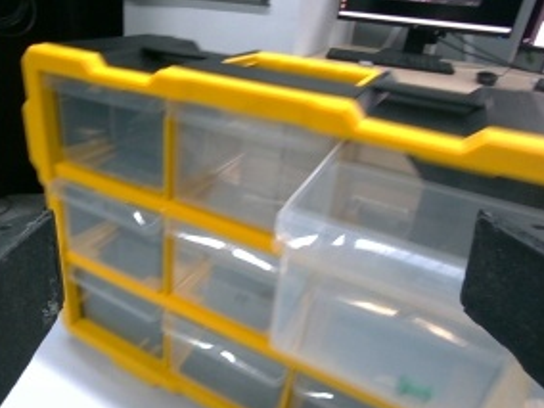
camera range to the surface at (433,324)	0.166 m
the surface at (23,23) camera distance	1.302 m
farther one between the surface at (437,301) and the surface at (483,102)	the surface at (483,102)
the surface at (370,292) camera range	0.170 m
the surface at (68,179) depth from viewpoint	0.352 m
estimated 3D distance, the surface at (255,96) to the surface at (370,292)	0.135 m
